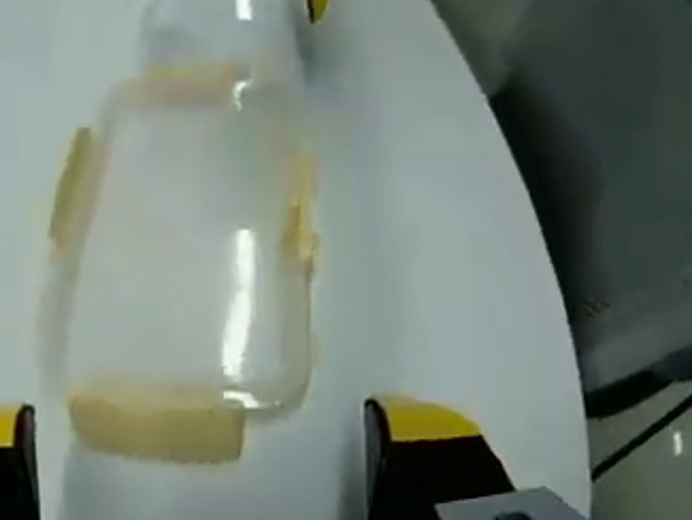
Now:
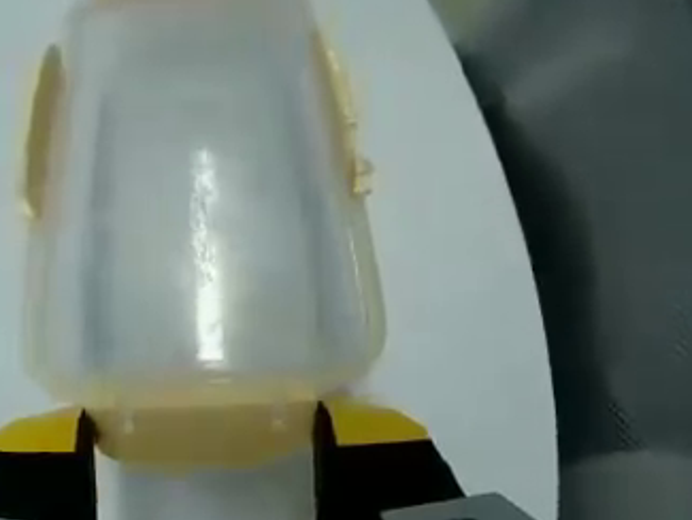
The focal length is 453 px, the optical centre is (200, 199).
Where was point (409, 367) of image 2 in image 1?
[349, 32]
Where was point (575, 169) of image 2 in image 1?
out of view
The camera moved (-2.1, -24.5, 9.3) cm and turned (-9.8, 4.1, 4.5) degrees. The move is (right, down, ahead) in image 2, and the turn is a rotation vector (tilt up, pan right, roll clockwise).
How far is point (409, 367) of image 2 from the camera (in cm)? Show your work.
Same point in image 1: (349, 32)
Lens distortion: too large to triangulate
Estimated depth ≈ 17.6 cm
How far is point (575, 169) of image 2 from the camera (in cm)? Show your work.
Same point in image 1: out of view, so can't triangulate
Estimated depth ≈ 19.2 cm
